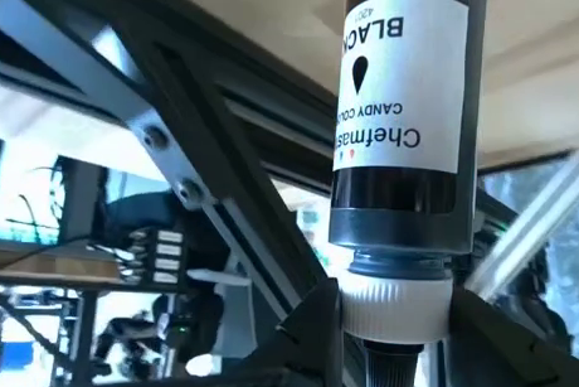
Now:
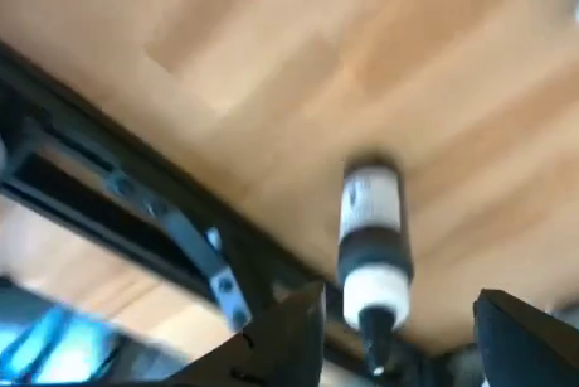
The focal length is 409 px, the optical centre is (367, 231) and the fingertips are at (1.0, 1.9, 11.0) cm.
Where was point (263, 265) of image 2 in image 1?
[208, 81]
